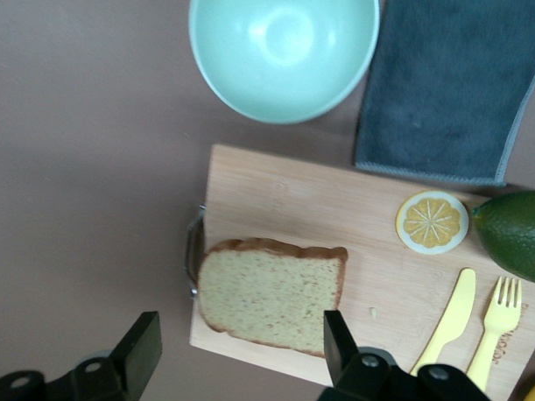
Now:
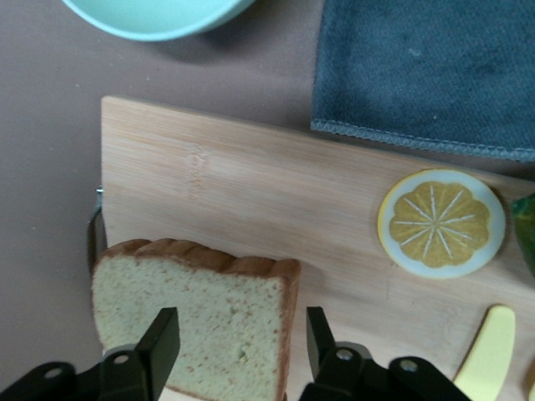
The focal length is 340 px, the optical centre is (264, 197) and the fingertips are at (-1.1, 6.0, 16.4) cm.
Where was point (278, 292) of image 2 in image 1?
[336, 268]
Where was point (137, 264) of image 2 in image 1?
[238, 256]
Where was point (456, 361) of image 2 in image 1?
[443, 305]
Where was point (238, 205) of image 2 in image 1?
[306, 214]
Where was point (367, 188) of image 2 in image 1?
[389, 202]
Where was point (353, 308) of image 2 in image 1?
[379, 276]
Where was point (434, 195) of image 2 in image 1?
[429, 205]
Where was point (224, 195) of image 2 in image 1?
[297, 208]
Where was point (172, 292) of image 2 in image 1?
[262, 273]
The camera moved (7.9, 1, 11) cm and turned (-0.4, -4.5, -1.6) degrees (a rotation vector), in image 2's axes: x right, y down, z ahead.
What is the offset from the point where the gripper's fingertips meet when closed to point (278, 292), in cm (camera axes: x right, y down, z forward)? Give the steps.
Same point in image 1: (336, 268)
Lens distortion: small
Without the rotation = (336, 268) rotated by (0.4, 4.5, 1.6) degrees = (362, 269)
Parallax in x = 362 - 278 = 84 px
Pixels from centre = 362 - 264 = 98 px
Depth = (focal length × move right - pixels from centre × move ahead) / parallax = (340 × 7.9 - 98 × 11) / 84 = (2686 - 1078) / 84 = 1608 / 84 = 19.1 cm
Right of the camera = (x - centre x) × depth / focal length = (278 - 264) × 19.1 / 340 = 0.8 cm
Down from the camera = (y - centre y) × depth / focal length = (292 - 197) × 19.1 / 340 = 5.3 cm
From the fingertips = (right, down, depth) - fingertips = (0.8, 5.3, 19.1) - (-1.1, 6.0, 16.4) = (1.9, -0.7, 2.7) cm
Is that point where the fingertips would close? no
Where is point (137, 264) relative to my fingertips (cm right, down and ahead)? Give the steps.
Same point in image 1: (238, 256)
Lens distortion: small
Without the rotation = (238, 256) rotated by (0.4, 4.5, 1.6) degrees = (263, 253)
Parallax in x = 263 - 137 = 126 px
Pixels from centre = 263 - 264 = -1 px
Depth = (focal length × move right - pixels from centre × move ahead) / parallax = (340 × 7.9 - (-1) × 11) / 126 = (2686 - (-11)) / 126 = 2697 / 126 = 21.4 cm
Right of the camera = (x - centre x) × depth / focal length = (137 - 264) × 21.4 / 340 = -8.0 cm
Down from the camera = (y - centre y) × depth / focal length = (264 - 197) × 21.4 / 340 = 4.2 cm
From the fingertips = (right, down, depth) - fingertips = (-8.0, 4.2, 21.4) - (-1.1, 6.0, 16.4) = (-6.9, -1.8, 5.0) cm
Is that point where the fingertips would close? no
